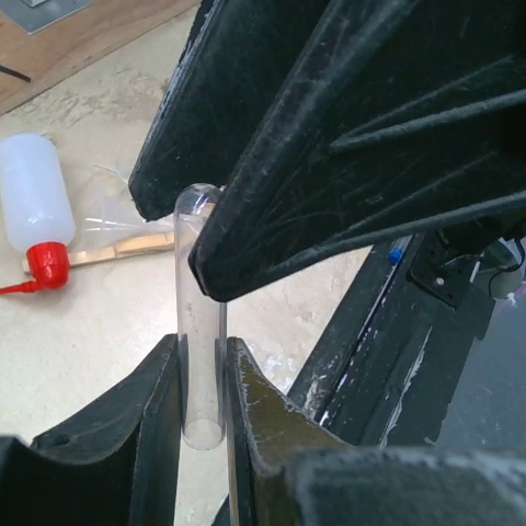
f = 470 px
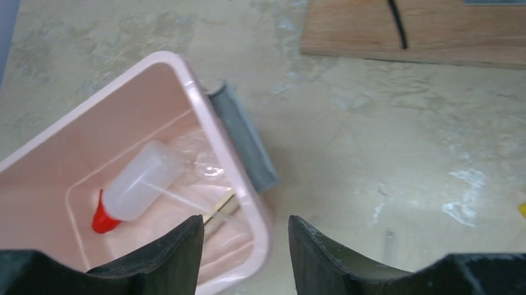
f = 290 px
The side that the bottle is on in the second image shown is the left.
